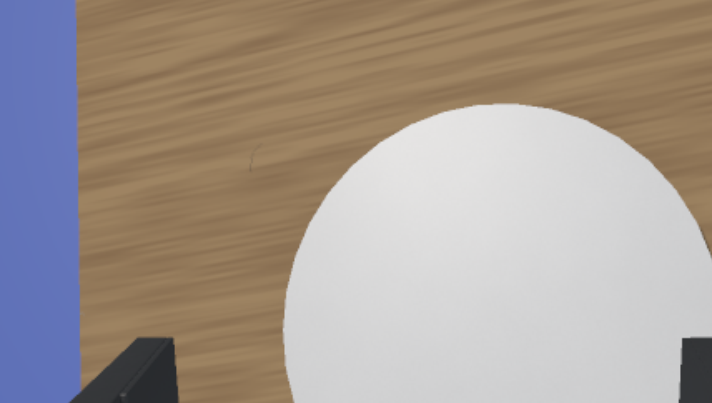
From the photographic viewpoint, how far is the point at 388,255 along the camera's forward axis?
0.21 metres

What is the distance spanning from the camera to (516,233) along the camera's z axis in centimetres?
20.0

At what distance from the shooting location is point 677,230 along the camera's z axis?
0.615ft

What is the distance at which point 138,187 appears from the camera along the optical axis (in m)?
0.24

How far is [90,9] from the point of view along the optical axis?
10.23 inches

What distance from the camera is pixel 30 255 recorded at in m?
0.25

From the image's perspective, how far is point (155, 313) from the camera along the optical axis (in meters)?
0.23

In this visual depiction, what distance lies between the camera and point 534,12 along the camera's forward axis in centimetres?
21.3
